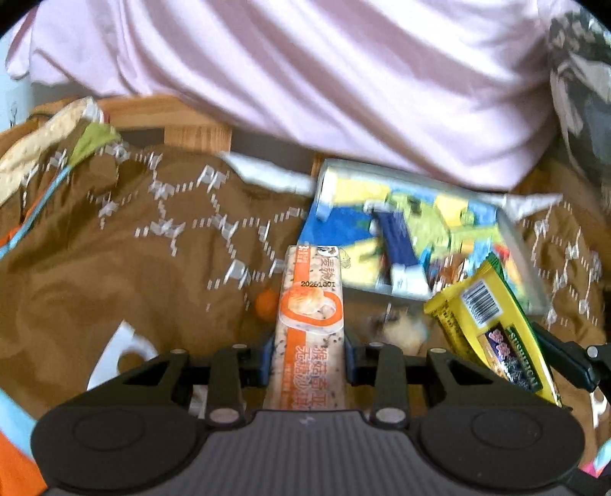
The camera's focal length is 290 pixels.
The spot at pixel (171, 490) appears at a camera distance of 1.3 inches.
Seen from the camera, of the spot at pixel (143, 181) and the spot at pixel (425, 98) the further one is the spot at pixel (425, 98).
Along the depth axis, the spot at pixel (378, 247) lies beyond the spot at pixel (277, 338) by 9.8 inches.
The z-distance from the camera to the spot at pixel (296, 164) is 19.2 inches.
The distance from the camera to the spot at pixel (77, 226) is 8.7 inches.
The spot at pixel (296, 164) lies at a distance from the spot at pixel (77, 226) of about 14.7 inches.
